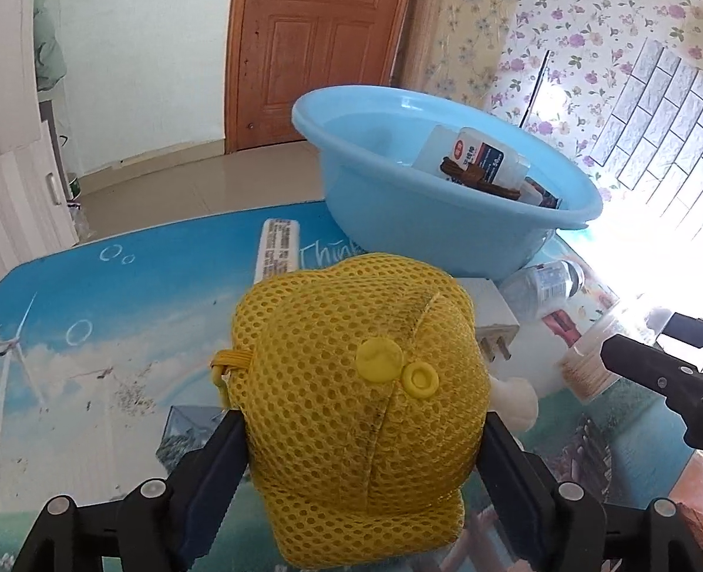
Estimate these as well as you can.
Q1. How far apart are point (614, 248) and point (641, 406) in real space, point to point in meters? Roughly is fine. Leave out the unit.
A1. 1.25

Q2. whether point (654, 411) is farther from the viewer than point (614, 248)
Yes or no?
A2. No

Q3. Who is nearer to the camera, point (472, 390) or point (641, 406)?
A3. point (472, 390)

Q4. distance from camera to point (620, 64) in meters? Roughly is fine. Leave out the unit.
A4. 0.85

